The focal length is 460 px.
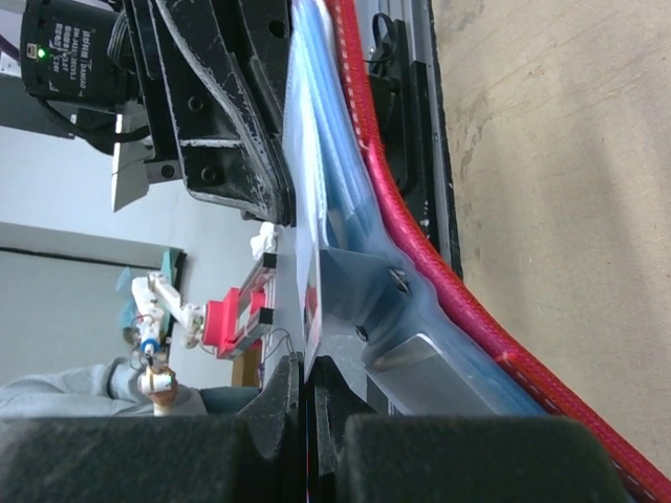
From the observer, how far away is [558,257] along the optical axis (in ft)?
0.80

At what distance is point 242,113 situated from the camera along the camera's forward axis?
15.2 centimetres

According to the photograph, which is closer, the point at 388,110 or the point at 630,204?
the point at 630,204

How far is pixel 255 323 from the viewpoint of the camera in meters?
0.85

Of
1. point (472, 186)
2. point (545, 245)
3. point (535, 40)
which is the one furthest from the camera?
point (472, 186)

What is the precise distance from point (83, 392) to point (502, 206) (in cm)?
124.2

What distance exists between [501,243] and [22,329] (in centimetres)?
310.0

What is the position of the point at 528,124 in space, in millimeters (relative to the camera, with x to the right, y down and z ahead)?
(117, -77, 280)

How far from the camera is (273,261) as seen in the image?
2.860ft

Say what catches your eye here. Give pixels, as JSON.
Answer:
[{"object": "clear sleeve", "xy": [308, 210]}, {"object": "red cover", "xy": [450, 304]}]

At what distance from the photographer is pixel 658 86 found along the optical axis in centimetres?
20.5

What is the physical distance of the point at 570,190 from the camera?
0.24m

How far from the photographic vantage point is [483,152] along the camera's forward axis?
32.0 cm

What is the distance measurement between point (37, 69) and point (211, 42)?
137 millimetres

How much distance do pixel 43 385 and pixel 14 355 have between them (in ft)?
5.88

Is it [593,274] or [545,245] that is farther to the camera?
[545,245]

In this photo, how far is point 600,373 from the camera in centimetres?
21.0

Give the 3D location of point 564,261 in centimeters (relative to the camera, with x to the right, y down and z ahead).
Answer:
(11.8, 0.5, 24.0)
